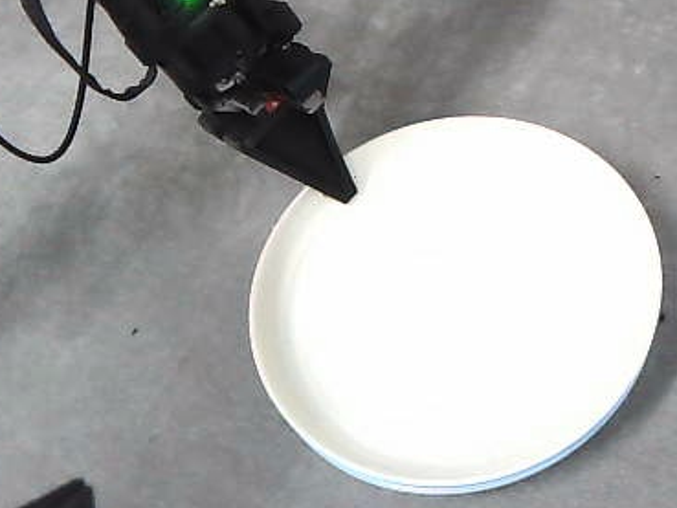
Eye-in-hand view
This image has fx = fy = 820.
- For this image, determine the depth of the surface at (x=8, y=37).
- 714 mm or so.
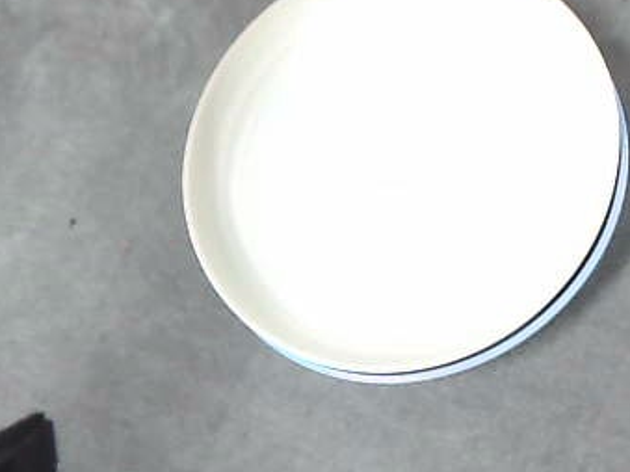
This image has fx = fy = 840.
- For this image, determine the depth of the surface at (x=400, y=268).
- 387 mm or so.
